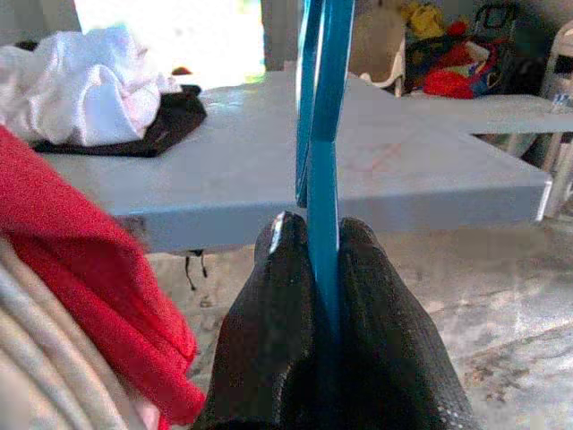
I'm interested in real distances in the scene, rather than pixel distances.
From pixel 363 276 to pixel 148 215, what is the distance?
23.5 centimetres

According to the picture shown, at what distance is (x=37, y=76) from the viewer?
1.397ft

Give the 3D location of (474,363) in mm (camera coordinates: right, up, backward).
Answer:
(512, -413, -979)

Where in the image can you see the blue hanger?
[320,134]

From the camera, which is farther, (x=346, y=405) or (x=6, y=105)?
(x=6, y=105)

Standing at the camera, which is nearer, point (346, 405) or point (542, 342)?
point (346, 405)

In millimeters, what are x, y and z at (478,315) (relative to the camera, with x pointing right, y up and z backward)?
(605, -327, -1130)

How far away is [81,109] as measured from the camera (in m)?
0.41

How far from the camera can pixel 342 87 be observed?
0.08 metres

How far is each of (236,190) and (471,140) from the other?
0.882 feet

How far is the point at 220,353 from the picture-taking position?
0.192ft

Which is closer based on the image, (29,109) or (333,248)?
(333,248)

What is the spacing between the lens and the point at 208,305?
1.20m

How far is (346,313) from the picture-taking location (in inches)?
2.59

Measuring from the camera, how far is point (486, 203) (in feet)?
0.97

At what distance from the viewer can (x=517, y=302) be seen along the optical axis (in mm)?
1179

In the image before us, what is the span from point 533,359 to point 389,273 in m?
1.19

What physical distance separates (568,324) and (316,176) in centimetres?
136.7
